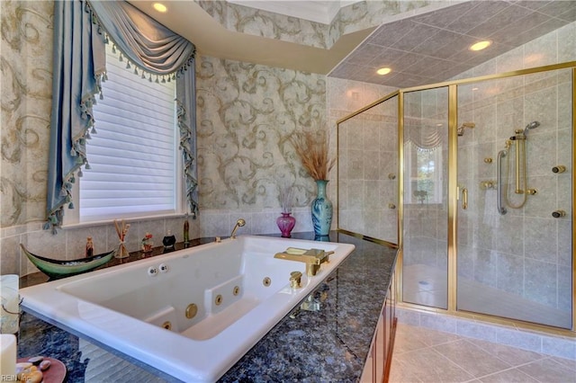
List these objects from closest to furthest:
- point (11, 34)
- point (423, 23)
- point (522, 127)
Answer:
point (11, 34)
point (423, 23)
point (522, 127)

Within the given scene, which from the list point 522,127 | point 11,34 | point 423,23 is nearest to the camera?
point 11,34

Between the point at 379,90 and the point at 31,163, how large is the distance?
3.03 m

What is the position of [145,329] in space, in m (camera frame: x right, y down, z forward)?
(-0.39, 0.38, 0.66)

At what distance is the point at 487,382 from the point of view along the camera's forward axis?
132 cm

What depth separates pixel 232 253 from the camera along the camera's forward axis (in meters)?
1.84

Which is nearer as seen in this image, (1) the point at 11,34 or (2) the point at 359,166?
(1) the point at 11,34

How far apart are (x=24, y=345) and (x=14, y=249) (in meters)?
0.73

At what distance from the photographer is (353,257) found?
1.59 m

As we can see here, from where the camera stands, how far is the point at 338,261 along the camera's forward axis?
1.43m

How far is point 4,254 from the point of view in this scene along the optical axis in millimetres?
1046

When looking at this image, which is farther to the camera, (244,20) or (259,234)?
(259,234)

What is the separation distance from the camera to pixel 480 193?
2396mm

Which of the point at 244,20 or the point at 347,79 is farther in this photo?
the point at 347,79

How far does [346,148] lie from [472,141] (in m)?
1.22

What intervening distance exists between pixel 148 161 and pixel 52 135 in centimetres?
59

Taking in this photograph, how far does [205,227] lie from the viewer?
2182 millimetres

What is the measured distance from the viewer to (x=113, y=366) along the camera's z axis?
552mm

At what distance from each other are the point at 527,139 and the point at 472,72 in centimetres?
87

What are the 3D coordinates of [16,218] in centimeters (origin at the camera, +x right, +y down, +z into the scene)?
(-123, 12, 110)

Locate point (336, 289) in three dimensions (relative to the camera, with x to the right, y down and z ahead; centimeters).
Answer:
(21, 43, 105)

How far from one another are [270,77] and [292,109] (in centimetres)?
37

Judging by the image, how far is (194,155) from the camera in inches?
79.2
